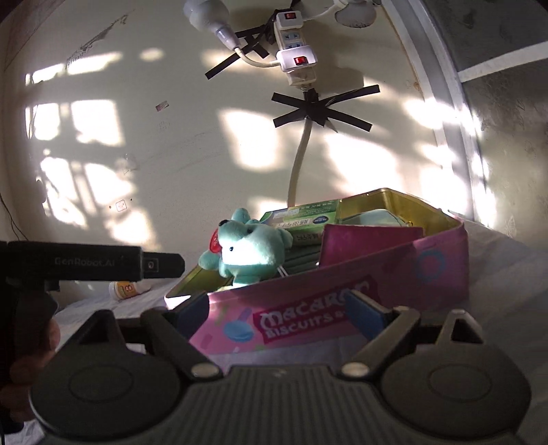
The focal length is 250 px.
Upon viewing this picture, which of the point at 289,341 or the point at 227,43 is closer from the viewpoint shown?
the point at 289,341

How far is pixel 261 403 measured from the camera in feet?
0.150

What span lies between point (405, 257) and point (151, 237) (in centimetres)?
57.4

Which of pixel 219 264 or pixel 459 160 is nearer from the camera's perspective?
pixel 219 264

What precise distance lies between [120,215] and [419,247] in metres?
0.654

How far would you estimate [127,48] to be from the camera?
0.434 meters

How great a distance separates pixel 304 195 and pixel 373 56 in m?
0.359

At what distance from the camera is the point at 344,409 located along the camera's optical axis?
0.043 m

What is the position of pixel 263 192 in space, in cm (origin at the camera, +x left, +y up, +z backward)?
(3.6, 9.1, -53.3)

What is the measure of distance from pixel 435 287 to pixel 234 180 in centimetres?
44.2

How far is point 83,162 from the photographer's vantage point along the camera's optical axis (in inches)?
20.75

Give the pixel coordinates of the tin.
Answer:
(342, 291)

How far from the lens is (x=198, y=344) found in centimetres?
24.6

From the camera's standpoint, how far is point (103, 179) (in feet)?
1.771

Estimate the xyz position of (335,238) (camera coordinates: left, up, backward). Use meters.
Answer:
(-0.054, -0.003, -0.246)

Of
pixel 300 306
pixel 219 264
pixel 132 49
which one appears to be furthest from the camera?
pixel 132 49

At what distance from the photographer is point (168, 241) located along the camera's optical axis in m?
0.579

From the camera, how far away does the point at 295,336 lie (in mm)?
222
